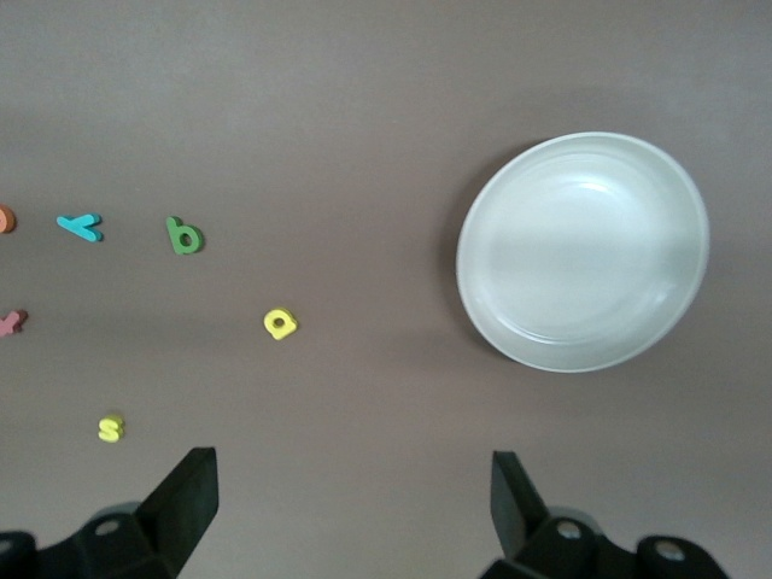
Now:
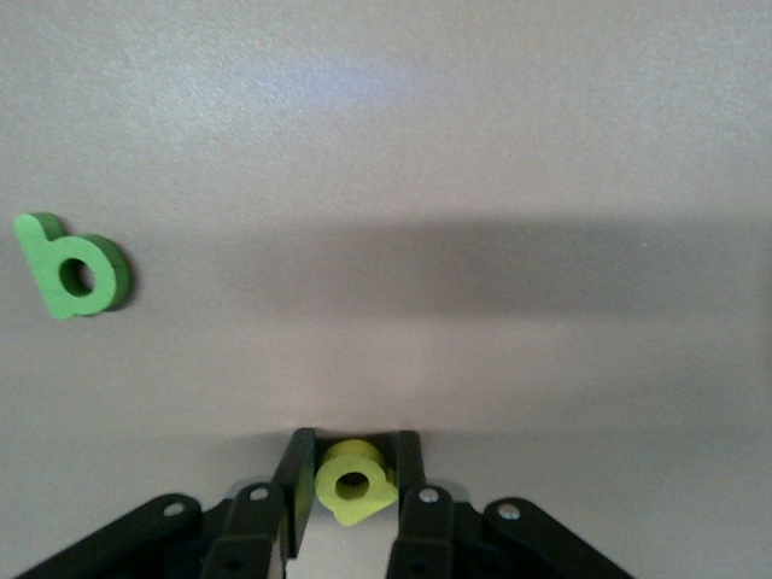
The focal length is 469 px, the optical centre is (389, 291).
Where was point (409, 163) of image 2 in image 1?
[301, 207]
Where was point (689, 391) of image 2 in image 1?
[403, 293]
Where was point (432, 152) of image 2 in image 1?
[309, 203]
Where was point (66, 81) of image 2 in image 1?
[186, 173]
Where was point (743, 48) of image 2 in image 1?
[410, 176]
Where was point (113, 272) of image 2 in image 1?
[198, 238]
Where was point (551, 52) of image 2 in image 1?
[348, 173]
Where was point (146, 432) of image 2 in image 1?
[205, 298]
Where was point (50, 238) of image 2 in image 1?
[177, 226]
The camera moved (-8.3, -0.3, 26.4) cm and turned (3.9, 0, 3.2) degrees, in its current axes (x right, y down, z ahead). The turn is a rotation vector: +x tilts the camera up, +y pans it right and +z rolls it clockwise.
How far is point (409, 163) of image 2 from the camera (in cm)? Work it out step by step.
Match in image 1: (301, 207)
Lens distortion: small
With the camera's turn undone = (301, 207) rotated by (-3.9, 0, -3.2) degrees = (298, 245)
Parallax in x = 298 - 409 = -111 px
Pixels from centre = 298 - 389 = -91 px
Depth = (focal length * move right - pixels from centre * move ahead) / parallax = (469 * (-8.3) - (-91) * 26.4) / (-111) = (-3892.7 - (-2402.4)) / (-111) = -1490.3 / (-111) = 13.4 cm
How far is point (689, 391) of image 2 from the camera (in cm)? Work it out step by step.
Match in image 1: (403, 293)
Lens distortion: small
With the camera's turn undone = (403, 293) rotated by (-3.9, 0, -3.2) degrees = (404, 324)
Parallax in x = 404 - 689 = -285 px
Pixels from centre = 404 - 389 = 15 px
Depth = (focal length * move right - pixels from centre * move ahead) / parallax = (469 * (-8.3) - 15 * 26.4) / (-285) = (-3892.7 - 396) / (-285) = -4288.7 / (-285) = 15.0 cm
